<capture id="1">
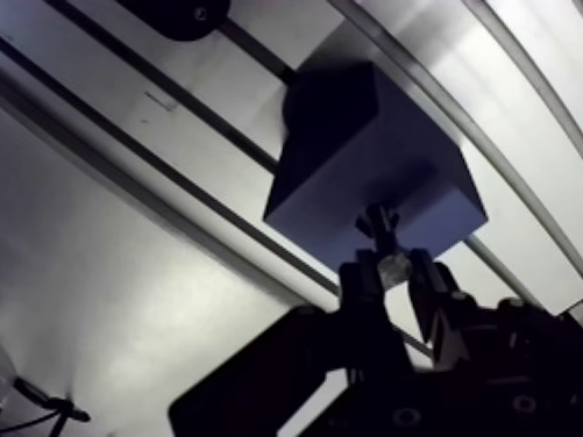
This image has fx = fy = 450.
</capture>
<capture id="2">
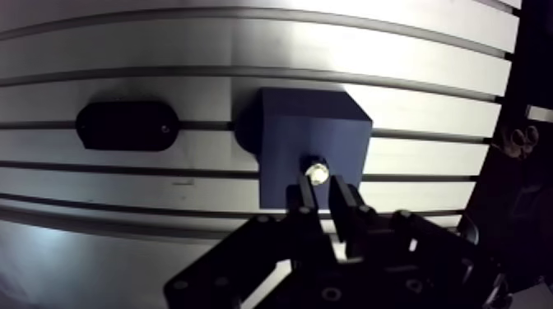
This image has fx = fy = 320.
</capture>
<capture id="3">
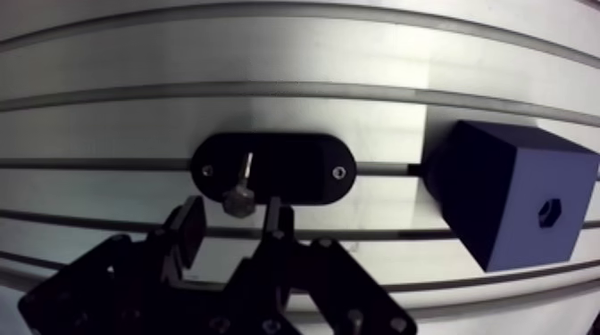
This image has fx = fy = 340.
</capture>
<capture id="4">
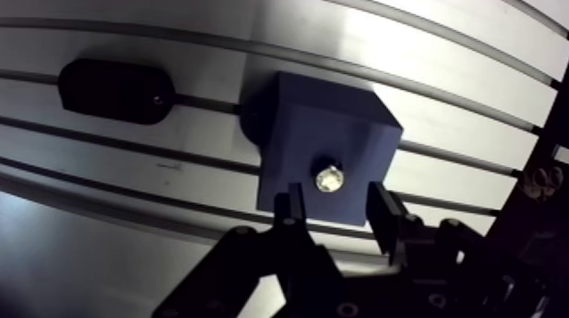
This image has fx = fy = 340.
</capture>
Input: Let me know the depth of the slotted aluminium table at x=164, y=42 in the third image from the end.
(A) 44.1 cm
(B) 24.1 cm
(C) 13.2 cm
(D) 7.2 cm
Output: B
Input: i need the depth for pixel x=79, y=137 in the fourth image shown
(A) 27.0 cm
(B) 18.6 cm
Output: A
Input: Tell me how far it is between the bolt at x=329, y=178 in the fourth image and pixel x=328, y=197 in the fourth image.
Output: 1.9 cm
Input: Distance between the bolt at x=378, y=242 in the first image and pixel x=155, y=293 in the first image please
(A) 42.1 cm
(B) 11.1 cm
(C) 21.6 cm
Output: C
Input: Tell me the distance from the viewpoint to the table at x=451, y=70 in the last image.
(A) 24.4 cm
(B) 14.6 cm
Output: A
